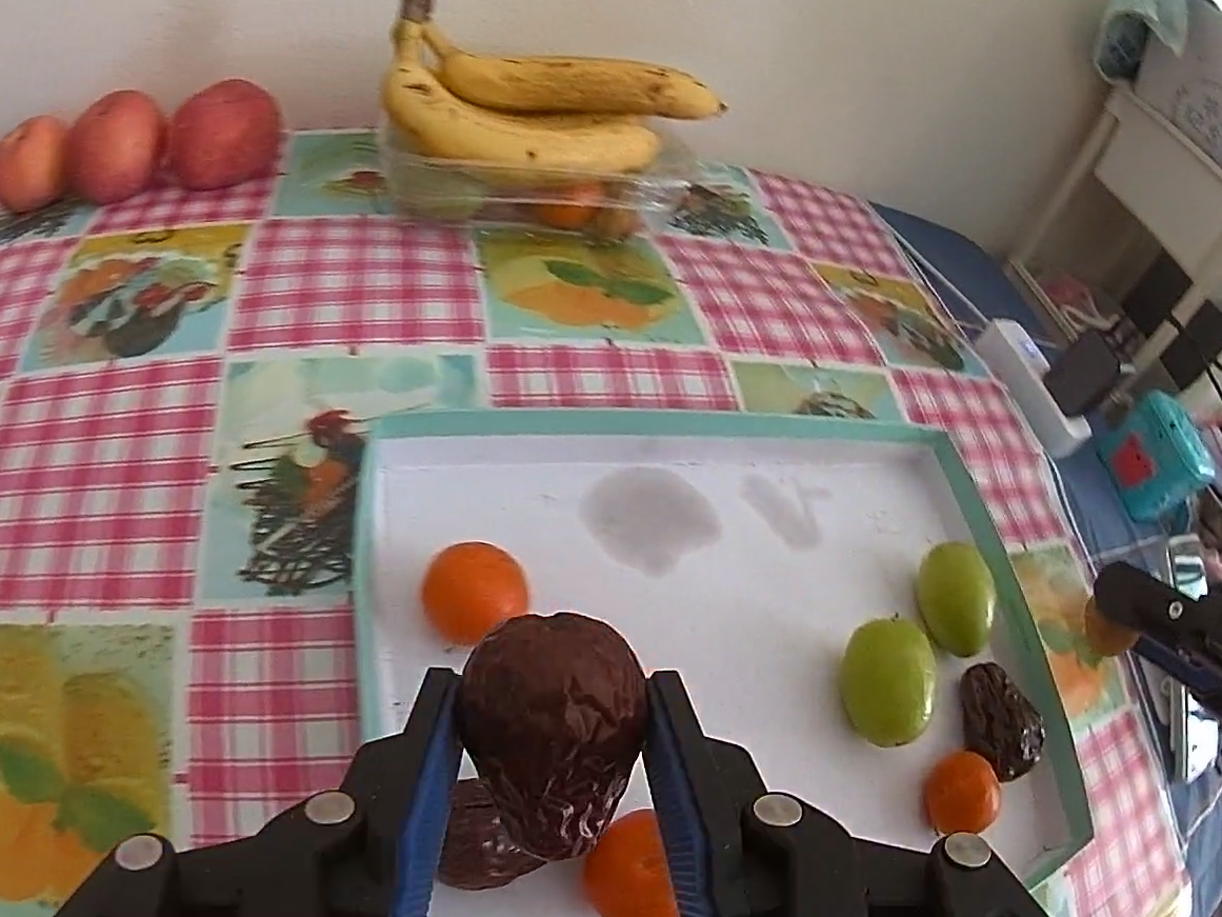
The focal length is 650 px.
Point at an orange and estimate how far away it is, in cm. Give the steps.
Pixel: (472, 584)
Opposite edges: (427, 615), (516, 561)
Span in the image = sqrt((516 - 427)^2 + (615 - 561)^2) = 104 px
Physical span ≈ 3.4 cm
Depth = focal length * physical span / span in the image = 650 * 3.4 / 104 = 21.2 cm
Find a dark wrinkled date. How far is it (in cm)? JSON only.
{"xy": [998, 718], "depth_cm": 21.9}
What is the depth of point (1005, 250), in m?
0.576
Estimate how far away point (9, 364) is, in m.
0.242
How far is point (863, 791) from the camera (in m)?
0.217
